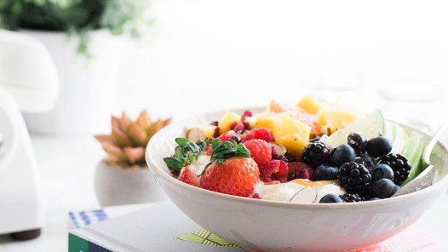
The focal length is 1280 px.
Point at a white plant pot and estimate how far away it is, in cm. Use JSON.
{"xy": [80, 83], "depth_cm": 125.9}
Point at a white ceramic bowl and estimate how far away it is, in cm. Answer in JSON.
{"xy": [294, 219], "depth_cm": 69.9}
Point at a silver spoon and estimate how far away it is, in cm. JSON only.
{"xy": [431, 145], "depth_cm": 77.3}
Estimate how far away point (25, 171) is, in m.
0.98
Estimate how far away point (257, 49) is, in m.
1.59
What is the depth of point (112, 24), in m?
1.26
